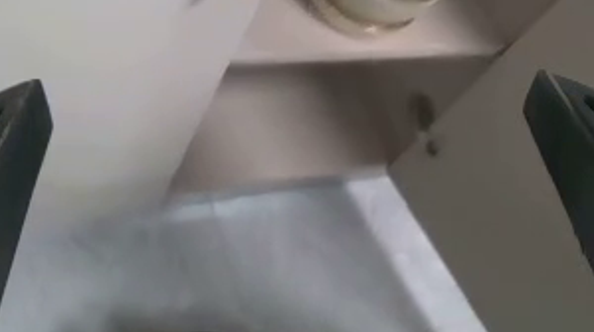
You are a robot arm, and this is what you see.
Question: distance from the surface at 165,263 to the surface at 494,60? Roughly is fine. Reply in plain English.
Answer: Around 54 centimetres.

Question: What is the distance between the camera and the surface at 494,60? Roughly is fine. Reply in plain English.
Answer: 85 centimetres or so.

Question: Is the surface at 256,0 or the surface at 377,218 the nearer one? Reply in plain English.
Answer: The surface at 256,0 is closest.

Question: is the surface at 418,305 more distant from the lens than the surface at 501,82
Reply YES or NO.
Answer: YES.

